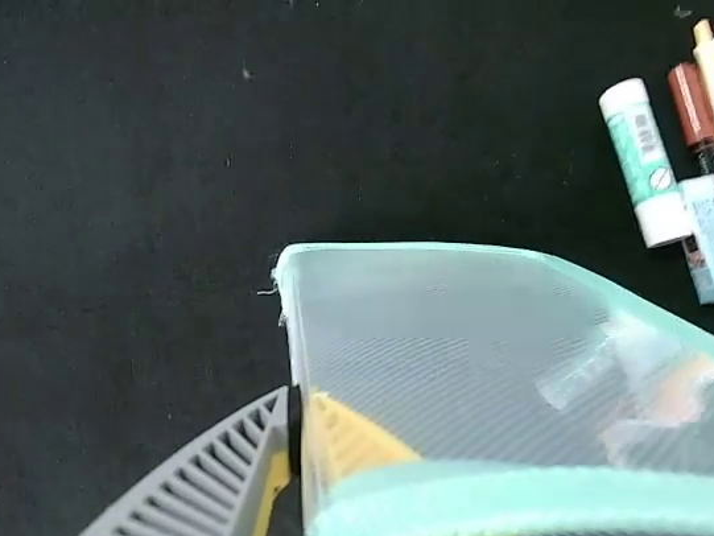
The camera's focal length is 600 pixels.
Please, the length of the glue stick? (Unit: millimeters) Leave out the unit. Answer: 81
